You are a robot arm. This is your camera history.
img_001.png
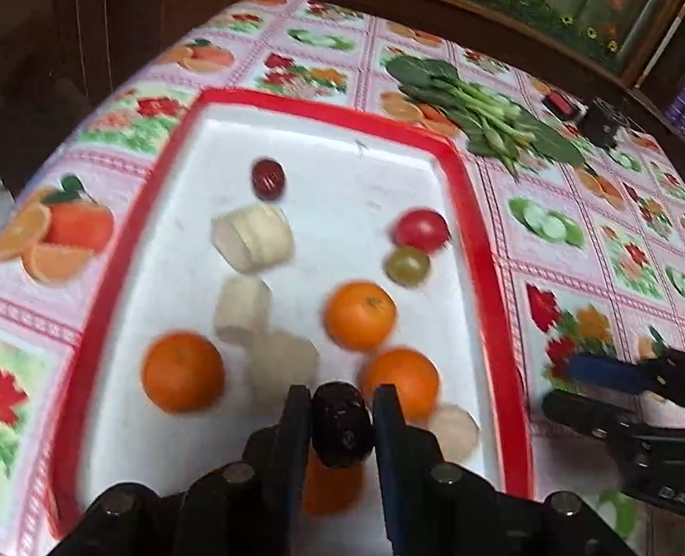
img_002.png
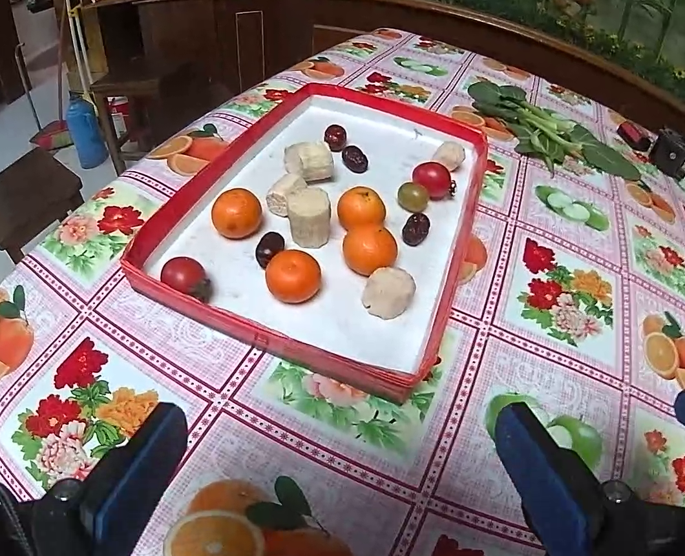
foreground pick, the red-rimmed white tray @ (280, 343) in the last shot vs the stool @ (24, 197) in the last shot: The red-rimmed white tray.
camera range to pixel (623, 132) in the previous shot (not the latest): 565 mm.
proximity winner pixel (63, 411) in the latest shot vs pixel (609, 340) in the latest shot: Pixel (63, 411) in the latest shot.
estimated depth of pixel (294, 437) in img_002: 196 mm.
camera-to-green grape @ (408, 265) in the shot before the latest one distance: 222 mm.
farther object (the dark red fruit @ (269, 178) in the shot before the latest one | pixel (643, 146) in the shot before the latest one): Pixel (643, 146) in the shot before the latest one.
